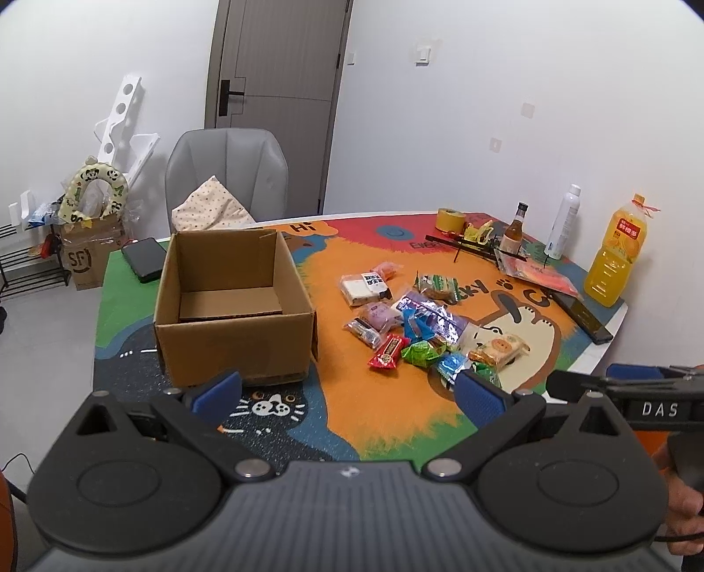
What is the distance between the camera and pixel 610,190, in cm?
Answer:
71.2 cm
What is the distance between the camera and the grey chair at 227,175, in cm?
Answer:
113.9 cm
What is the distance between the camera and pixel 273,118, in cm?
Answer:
184.2 cm
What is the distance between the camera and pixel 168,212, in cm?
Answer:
100.8 cm
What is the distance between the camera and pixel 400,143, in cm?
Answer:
152.1 cm
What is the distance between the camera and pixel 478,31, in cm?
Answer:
92.9 cm
